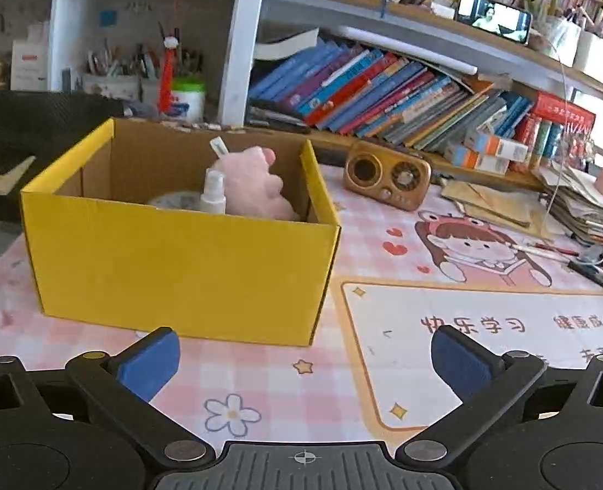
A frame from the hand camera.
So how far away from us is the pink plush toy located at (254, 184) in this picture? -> around 0.385 metres
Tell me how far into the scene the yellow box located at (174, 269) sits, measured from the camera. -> around 0.292 metres
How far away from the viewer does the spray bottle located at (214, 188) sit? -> around 0.335 metres
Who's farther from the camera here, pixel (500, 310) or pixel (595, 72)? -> pixel (595, 72)
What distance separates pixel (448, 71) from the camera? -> around 0.783 metres
